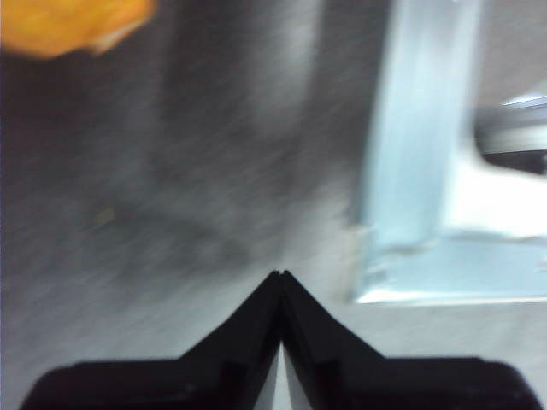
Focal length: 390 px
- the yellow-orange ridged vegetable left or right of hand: left
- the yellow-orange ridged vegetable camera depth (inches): 3.2
